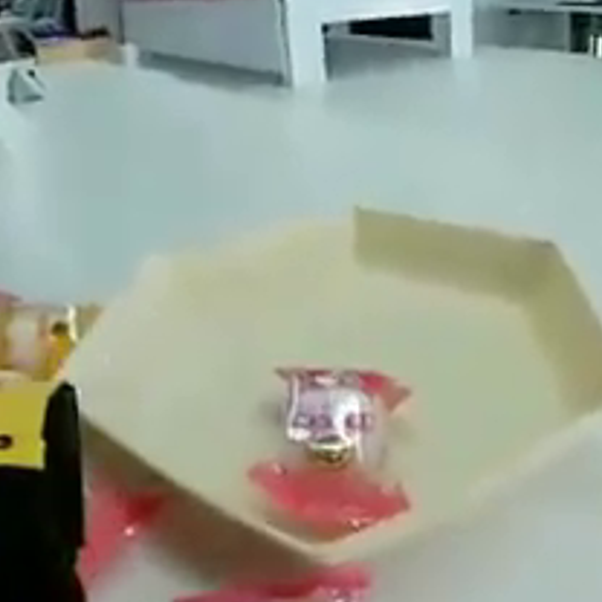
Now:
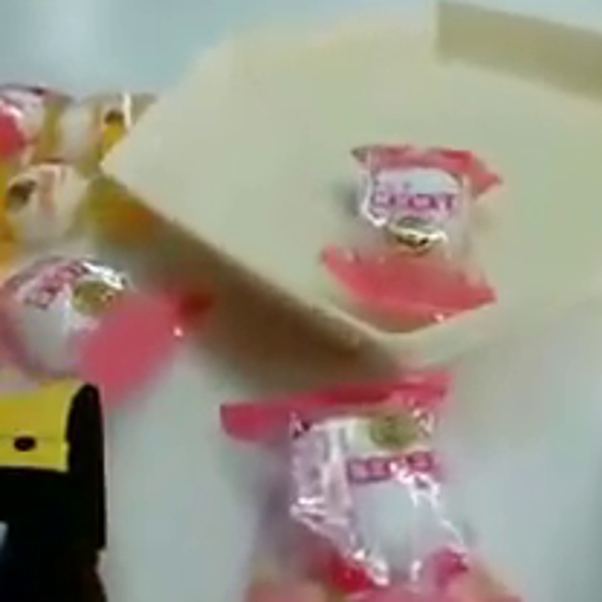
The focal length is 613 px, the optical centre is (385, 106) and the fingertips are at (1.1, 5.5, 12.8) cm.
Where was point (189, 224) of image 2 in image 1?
[131, 444]
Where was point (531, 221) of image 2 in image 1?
[443, 427]
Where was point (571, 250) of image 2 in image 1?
[481, 452]
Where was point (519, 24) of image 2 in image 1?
[432, 231]
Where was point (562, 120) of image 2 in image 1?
[475, 322]
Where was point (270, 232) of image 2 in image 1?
[205, 449]
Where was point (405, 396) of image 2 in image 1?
[328, 588]
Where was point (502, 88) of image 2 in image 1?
[419, 292]
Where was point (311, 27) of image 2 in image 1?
[237, 239]
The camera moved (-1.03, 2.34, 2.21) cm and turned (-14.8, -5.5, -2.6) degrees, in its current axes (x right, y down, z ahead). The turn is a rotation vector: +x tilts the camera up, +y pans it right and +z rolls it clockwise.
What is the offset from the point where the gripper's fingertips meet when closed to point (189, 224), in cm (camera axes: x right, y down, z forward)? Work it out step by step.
Match in image 1: (131, 444)
Lens distortion: too large to triangulate
Depth ~ 14.9 cm
Right of the camera ~ -5.0 cm
Down from the camera ~ 3.0 cm
From the fingertips = (right, down, depth) - fingertips = (-5.0, 3.0, 14.9) - (1.1, 5.5, 12.8) = (-6.1, -2.5, 2.1) cm
Would the fingertips close on that exact spot? no
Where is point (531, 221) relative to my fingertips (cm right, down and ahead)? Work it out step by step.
Match in image 1: (443, 427)
Lens distortion: large, but it mostly cancels out here
With the camera's turn undone = (443, 427) rotated by (14.8, 5.5, 2.6) degrees = (485, 251)
Shift in x = 485 - 531 = -46 px
Pixels from centre = 485 - 385 = 100 px
Depth = (focal length * move right - pixels from centre * move ahead) / shift = (613 * (-1.03) - 100 * 2.21) / (-46) = (-631.39 - 221) / (-46) = -852.39 / (-46) = 18.5 cm
Right of the camera ~ 4.5 cm
Down from the camera ~ 3.6 cm
From the fingertips = (right, down, depth) - fingertips = (4.5, 3.6, 18.5) - (1.1, 5.5, 12.8) = (3.4, -1.9, 5.7) cm
Would the fingertips close on that exact spot? no
